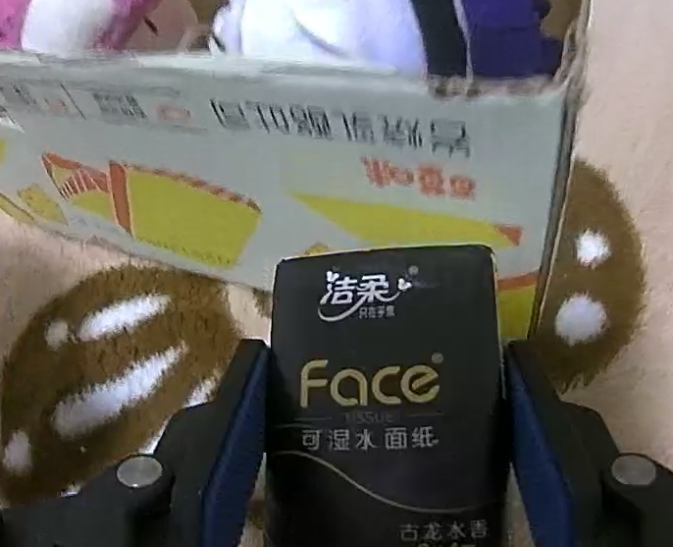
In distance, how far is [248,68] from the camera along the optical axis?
0.110m

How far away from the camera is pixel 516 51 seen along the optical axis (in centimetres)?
16.2

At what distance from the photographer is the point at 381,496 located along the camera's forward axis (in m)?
0.099

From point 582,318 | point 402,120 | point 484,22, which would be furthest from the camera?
point 582,318

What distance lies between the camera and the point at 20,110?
0.515ft

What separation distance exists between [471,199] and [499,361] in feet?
0.125

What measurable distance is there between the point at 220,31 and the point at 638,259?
0.505 ft

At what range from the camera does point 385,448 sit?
0.336ft

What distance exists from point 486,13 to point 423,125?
74mm

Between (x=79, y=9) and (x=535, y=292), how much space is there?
0.563 ft

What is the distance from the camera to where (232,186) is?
15.3 centimetres

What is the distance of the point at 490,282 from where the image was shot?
0.366 ft

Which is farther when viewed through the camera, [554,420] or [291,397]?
[291,397]

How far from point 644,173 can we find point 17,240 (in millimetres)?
275

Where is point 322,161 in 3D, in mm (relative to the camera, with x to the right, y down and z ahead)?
(-3, -24, 130)

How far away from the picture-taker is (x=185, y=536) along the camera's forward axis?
0.073 meters

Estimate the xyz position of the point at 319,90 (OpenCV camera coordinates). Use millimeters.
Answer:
(-3, -34, 109)

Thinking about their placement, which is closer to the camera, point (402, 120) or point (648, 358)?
point (402, 120)

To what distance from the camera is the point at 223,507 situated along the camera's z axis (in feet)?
0.268

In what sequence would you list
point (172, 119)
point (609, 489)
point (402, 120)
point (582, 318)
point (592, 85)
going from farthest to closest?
point (592, 85) → point (582, 318) → point (172, 119) → point (402, 120) → point (609, 489)

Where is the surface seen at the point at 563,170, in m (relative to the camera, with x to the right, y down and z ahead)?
(0.045, -0.020, 0.112)
